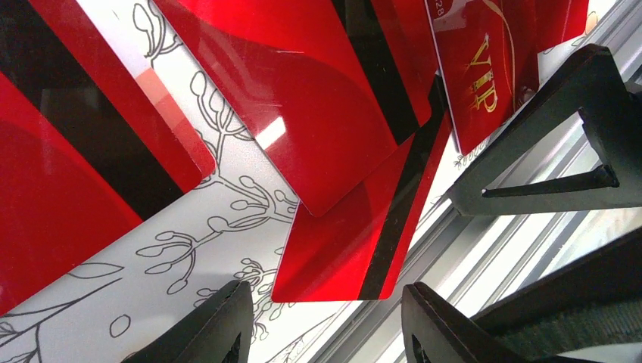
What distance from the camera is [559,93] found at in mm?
120

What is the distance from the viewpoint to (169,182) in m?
0.077

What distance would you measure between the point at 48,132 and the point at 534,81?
164 mm

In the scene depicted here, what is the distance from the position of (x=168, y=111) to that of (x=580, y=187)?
154 millimetres

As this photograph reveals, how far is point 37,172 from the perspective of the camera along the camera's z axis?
0.209 feet

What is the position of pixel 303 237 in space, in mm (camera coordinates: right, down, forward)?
(-6, 18, 102)

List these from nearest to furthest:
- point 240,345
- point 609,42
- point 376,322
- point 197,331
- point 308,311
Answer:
point 197,331, point 240,345, point 308,311, point 376,322, point 609,42

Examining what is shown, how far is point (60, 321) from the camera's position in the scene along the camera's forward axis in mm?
74

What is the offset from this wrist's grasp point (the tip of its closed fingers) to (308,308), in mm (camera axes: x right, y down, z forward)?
(-7, 9, 16)

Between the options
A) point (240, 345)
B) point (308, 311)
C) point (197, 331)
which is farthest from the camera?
point (308, 311)

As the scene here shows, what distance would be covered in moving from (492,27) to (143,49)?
11.2 centimetres

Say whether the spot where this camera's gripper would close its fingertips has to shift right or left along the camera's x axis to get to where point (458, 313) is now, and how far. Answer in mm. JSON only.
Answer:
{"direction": "right", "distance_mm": 27}

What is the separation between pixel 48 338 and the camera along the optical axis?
0.074 metres

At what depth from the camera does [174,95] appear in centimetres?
7.2

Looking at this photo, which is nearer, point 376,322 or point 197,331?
point 197,331

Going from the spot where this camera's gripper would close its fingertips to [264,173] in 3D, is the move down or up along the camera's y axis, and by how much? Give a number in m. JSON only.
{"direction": "up", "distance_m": 0.036}

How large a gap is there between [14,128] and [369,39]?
0.271 ft

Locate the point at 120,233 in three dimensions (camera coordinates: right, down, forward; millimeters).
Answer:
(-46, 12, 74)

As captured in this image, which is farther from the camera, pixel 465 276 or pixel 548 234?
pixel 548 234

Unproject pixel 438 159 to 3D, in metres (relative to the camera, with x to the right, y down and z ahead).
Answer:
(0.044, -0.008, 0.122)

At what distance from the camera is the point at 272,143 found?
86 mm

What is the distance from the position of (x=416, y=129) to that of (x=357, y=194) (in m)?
0.030

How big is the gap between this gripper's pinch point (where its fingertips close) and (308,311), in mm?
21

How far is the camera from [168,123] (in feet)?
0.239

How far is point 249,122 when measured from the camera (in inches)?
3.22

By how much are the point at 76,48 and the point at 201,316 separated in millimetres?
59

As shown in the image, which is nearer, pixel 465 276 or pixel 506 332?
pixel 506 332
